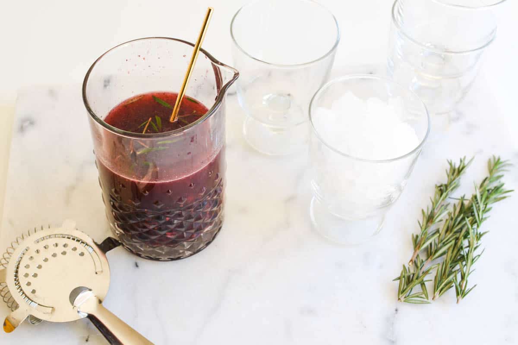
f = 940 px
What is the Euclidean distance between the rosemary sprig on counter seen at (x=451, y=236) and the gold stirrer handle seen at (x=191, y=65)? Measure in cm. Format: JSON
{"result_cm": 23.3}
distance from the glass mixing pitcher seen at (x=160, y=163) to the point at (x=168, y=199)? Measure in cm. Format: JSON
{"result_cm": 3.1}
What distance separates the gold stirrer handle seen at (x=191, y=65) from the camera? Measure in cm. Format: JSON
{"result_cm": 60.1}
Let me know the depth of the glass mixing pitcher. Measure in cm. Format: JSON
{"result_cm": 59.9}
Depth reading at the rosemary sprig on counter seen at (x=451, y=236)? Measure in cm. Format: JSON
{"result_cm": 68.8}
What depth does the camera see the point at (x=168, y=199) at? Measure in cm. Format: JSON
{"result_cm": 61.9}
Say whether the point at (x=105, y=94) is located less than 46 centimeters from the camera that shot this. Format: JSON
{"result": false}
